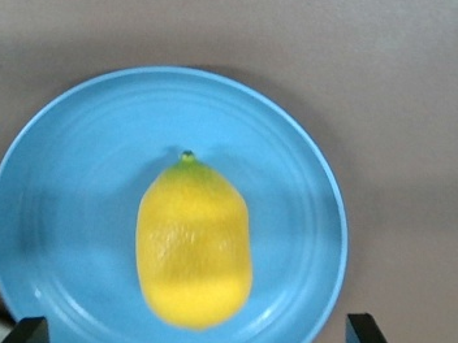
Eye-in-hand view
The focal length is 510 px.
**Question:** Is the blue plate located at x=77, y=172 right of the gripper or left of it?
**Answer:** left

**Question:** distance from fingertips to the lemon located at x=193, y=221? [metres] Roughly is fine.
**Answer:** 0.07 metres

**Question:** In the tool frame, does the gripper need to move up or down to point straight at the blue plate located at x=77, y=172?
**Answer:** up

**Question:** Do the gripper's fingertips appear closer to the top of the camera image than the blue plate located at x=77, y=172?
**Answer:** no

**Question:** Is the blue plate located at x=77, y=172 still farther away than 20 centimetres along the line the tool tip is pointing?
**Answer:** no

